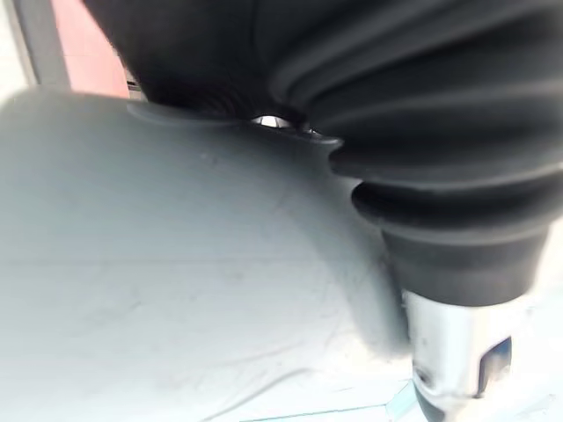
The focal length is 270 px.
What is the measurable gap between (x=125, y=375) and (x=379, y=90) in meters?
0.081

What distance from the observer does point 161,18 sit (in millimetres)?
54

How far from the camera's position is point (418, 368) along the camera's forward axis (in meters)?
0.071

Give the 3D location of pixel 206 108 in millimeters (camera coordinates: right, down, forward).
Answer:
(-22, -30, 72)

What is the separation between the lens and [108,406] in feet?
0.200

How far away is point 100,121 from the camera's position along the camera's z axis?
0.198 ft

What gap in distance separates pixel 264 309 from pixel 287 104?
4.9 cm

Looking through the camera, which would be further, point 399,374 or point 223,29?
point 399,374

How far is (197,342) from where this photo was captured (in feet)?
0.213

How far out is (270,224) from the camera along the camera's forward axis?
0.063 metres

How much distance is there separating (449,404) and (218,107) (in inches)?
3.92

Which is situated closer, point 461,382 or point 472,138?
point 472,138

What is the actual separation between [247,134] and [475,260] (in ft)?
0.194

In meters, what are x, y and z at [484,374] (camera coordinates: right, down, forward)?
(0.047, 0.038, 0.064)

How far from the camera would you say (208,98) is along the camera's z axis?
7.0cm

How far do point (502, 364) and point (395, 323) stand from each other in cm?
2.5

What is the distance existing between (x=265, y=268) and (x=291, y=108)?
1.63 inches

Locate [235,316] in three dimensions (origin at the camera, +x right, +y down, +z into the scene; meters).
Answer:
(-0.013, 0.023, 0.063)

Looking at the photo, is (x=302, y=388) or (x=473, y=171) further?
(x=302, y=388)

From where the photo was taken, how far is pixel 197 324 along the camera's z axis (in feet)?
0.206

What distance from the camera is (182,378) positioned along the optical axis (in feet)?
0.216
